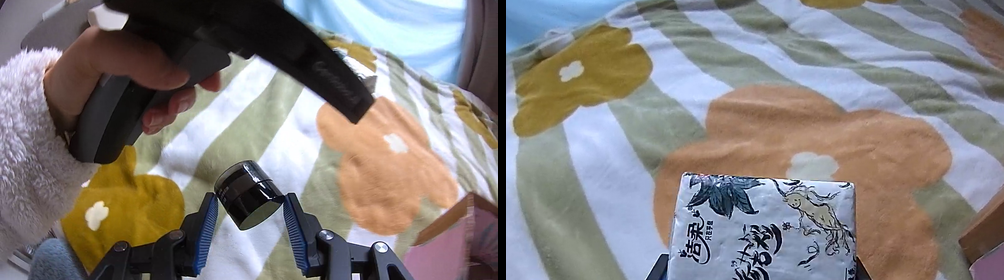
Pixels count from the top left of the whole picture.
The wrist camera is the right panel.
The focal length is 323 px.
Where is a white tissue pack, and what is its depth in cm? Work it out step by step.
Location: (764, 240)
Opposite edges: (670, 239), (855, 252)
Apparent size = √((855 − 670)² + (252 − 239)²) = 185 px
Actual size ≈ 6.1 cm
Distance from the camera = focal length × actual size ÷ apparent size = 323 × 6.1 ÷ 185 = 10.7 cm
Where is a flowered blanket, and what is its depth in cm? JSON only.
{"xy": [560, 195], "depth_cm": 27.7}
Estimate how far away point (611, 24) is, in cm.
51.9
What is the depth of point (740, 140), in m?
0.32
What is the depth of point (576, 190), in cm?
28.4
